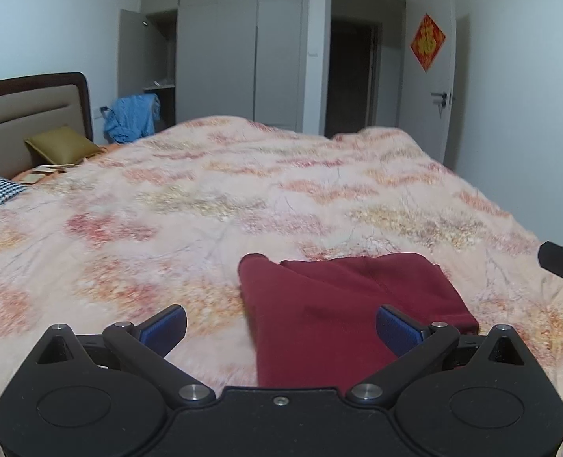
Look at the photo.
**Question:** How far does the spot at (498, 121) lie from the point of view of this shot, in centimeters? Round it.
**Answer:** about 171 cm

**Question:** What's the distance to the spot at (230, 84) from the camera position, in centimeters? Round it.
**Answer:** about 267 cm

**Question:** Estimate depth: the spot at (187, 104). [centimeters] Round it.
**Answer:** about 276 cm

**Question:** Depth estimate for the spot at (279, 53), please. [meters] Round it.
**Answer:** about 2.53 m

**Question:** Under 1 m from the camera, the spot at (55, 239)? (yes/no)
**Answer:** yes

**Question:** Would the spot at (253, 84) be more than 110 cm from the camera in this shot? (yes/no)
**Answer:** yes

